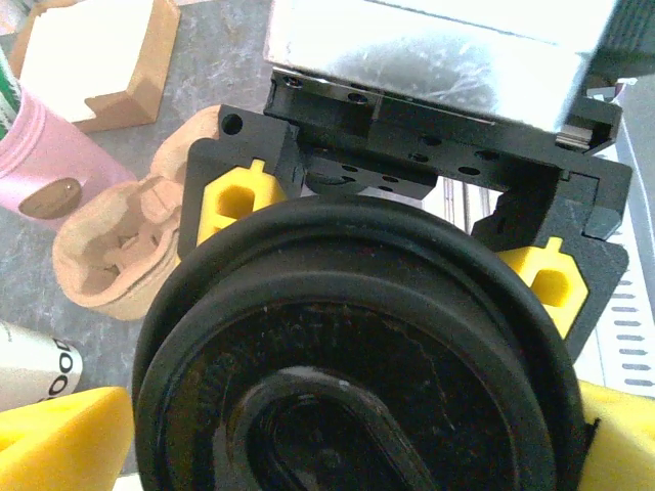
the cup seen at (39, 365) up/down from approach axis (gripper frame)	174 millimetres down
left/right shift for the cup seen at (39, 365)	252 millimetres to the left
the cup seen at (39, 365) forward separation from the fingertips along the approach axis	195 millimetres
